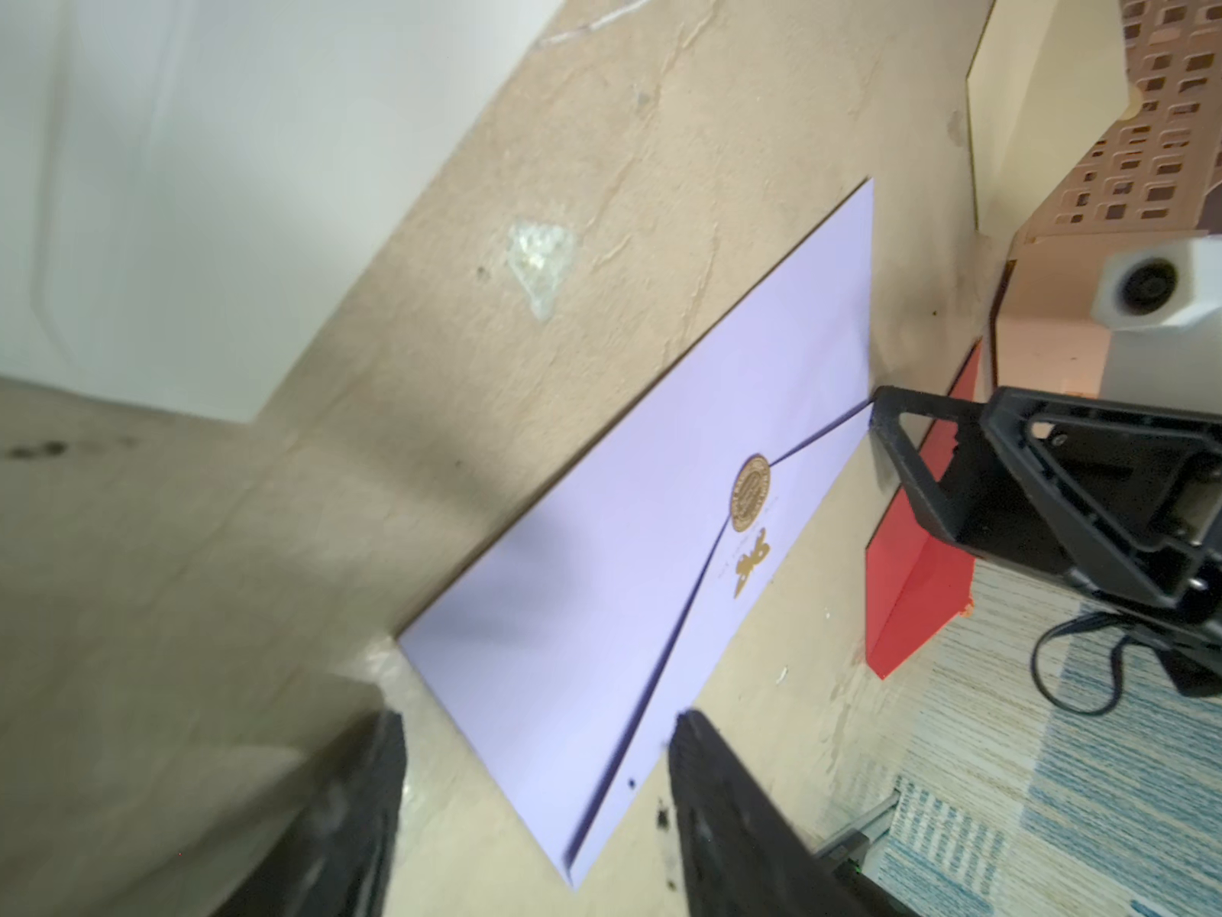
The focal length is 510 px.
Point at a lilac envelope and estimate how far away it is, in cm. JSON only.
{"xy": [569, 644], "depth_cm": 12.7}
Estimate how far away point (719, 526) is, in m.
0.167
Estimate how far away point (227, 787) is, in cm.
7.8
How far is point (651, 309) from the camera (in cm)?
12.1
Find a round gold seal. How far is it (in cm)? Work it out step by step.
Pixel: (752, 485)
Endpoints: (737, 530), (762, 455)
Size in the image = √((762 - 737)² + (530 - 455)²) = 79 px
Real size ≈ 2.6 cm
Distance = focal length × real size / size in the image = 510 × 2.6 / 79 = 16.8 cm
